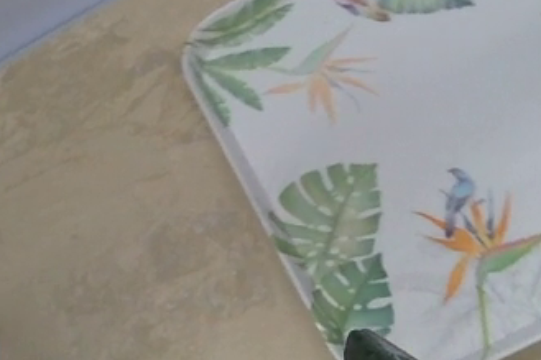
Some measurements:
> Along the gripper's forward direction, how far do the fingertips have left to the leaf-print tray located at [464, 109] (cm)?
The leaf-print tray located at [464, 109] is 25.0 cm ahead.
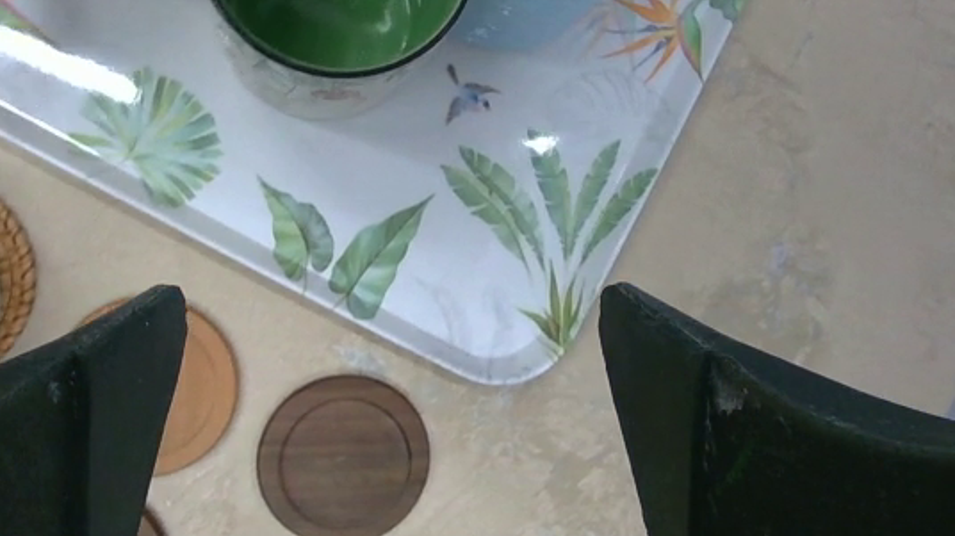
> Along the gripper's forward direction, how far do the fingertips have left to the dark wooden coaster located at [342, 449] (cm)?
The dark wooden coaster located at [342, 449] is 5.5 cm ahead.
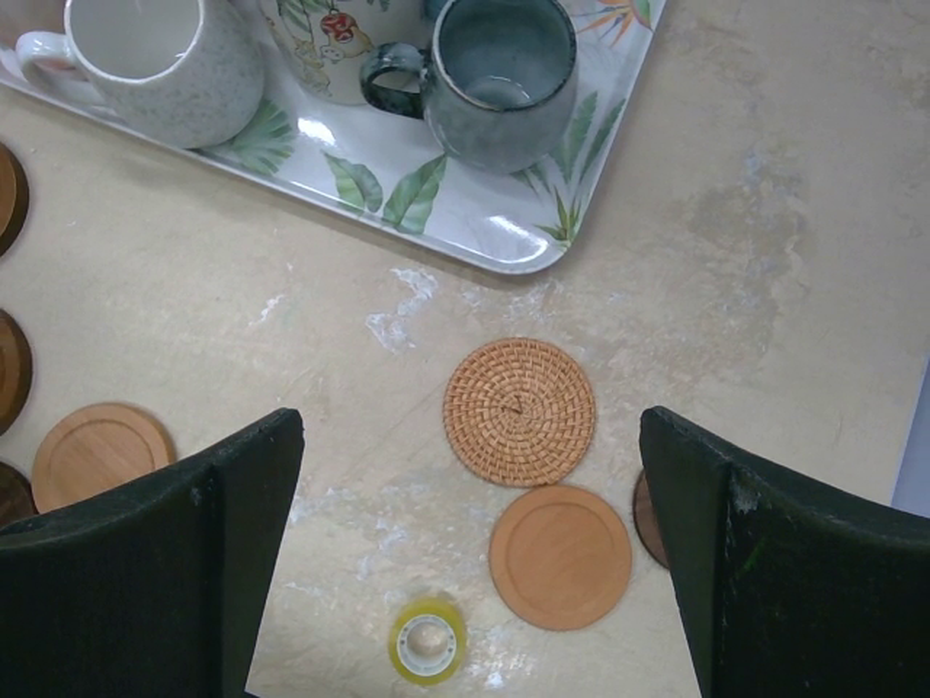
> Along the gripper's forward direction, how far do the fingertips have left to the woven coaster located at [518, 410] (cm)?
The woven coaster located at [518, 410] is 12.6 cm ahead.
